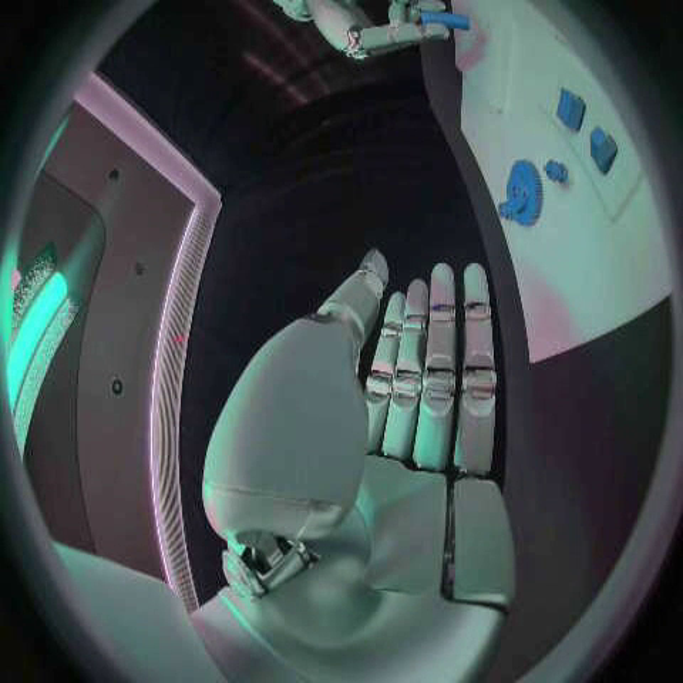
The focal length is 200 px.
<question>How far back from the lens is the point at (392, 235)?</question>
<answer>around 62.6cm</answer>
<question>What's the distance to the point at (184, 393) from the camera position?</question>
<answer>around 95.9cm</answer>
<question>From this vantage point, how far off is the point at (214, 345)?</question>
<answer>around 89.1cm</answer>
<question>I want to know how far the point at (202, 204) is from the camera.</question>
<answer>around 107.3cm</answer>
